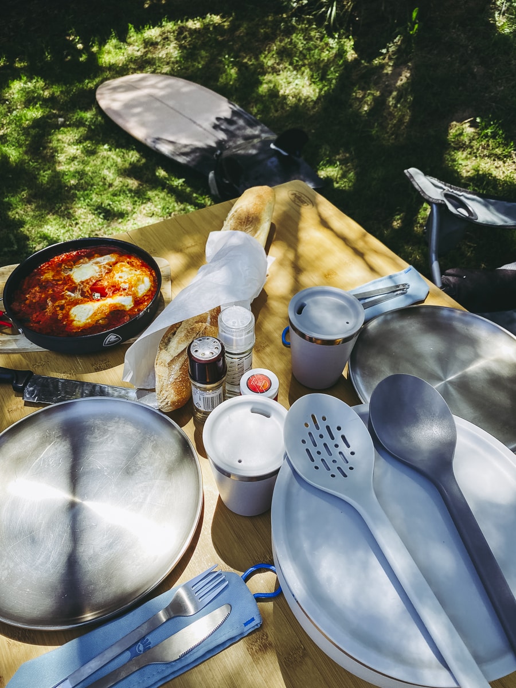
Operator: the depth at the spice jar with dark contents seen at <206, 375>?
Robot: Around 26 inches
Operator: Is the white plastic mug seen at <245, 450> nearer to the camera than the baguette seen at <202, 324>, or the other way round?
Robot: The white plastic mug
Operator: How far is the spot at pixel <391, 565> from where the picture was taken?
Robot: Around 21 inches
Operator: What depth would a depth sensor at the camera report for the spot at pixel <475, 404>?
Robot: Around 30 inches
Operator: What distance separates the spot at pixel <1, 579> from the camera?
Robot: Around 24 inches
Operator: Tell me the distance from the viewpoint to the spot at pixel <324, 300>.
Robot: Around 29 inches
